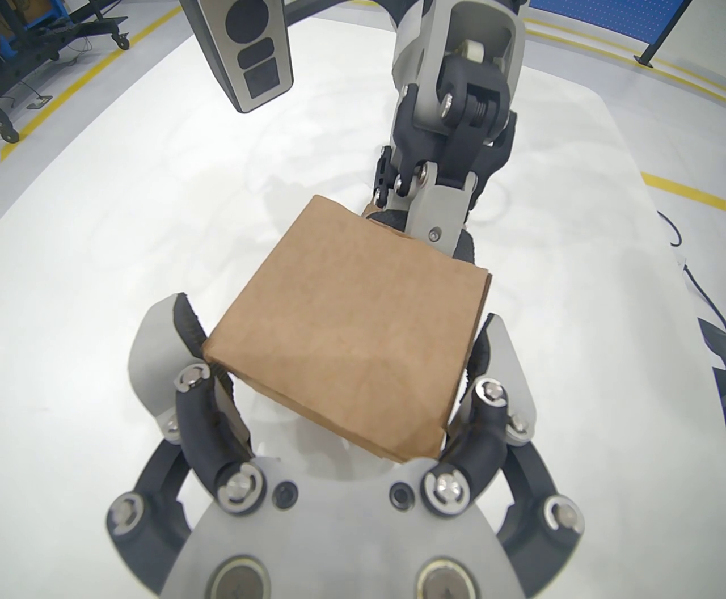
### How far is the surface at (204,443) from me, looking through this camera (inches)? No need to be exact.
3 in

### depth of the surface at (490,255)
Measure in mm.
215 mm

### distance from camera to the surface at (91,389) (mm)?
147 mm

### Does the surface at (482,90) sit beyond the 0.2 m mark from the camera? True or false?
false

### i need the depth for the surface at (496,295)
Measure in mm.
199 mm

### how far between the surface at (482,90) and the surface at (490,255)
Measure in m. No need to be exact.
0.15 m

